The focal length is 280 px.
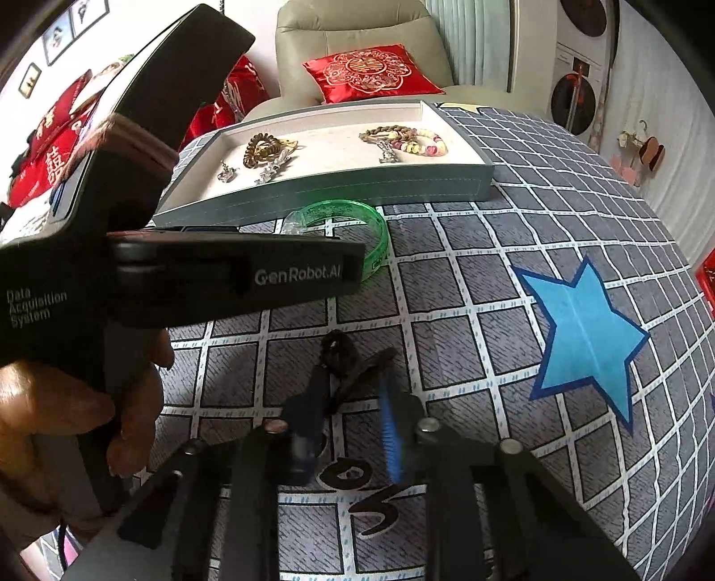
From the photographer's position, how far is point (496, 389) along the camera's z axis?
118 millimetres

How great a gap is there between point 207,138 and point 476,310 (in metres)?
0.507

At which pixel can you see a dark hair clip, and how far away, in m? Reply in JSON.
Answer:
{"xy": [344, 362], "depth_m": 0.133}

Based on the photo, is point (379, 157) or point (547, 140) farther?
point (547, 140)

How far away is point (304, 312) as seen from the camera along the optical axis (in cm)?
15.5

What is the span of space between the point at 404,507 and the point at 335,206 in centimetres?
19.1

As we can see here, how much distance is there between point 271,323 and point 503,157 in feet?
0.986

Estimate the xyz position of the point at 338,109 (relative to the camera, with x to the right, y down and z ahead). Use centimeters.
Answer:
(-1.5, -26.1, 29.8)

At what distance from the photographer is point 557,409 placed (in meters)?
0.105

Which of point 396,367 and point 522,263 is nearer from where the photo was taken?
point 396,367

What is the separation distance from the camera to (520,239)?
0.171m

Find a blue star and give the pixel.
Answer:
(586, 340)

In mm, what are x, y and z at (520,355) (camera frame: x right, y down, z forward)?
(91, 27, 125)

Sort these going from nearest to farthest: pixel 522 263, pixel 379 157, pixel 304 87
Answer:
pixel 522 263 → pixel 379 157 → pixel 304 87

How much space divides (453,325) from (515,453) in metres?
0.085

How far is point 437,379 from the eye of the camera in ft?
0.411

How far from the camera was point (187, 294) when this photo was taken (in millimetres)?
53

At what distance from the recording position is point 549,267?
0.155 m

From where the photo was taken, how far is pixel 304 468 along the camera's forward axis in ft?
0.224
